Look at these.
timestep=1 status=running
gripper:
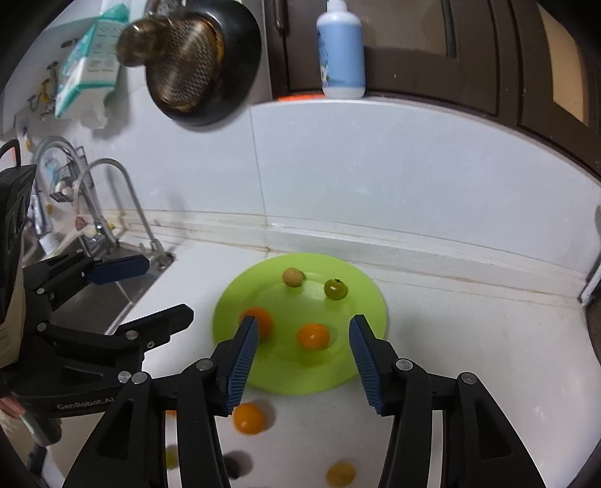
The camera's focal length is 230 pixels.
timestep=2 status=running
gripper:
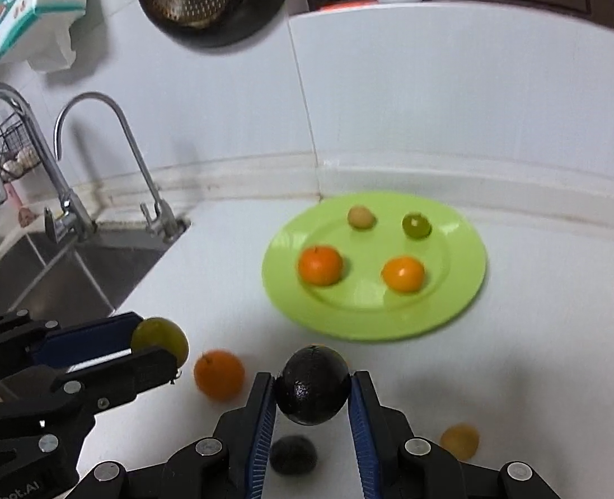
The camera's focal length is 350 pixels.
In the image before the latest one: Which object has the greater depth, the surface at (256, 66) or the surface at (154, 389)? surface at (256, 66)
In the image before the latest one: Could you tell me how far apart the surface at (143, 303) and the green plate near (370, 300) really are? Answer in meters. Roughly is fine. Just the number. 0.37
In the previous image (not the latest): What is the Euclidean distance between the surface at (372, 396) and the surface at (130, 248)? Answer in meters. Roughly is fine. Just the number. 0.64
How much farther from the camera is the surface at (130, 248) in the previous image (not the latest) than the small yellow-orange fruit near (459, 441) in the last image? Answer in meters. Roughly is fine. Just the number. 0.32
